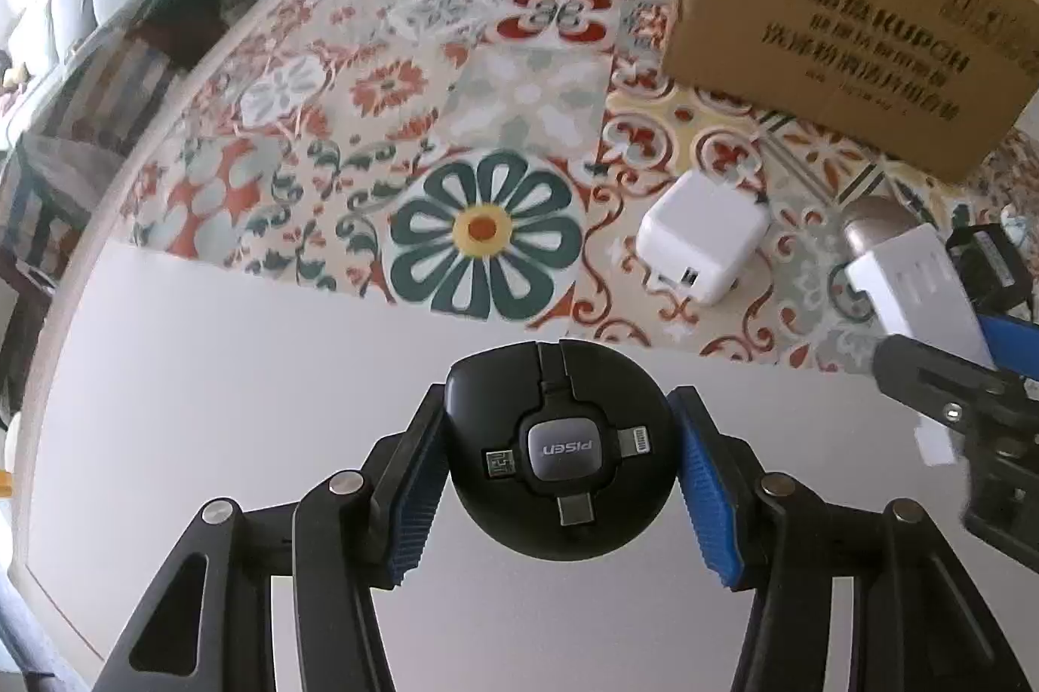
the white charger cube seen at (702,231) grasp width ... 43 mm.
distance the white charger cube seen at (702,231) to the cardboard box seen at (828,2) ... 141 mm.
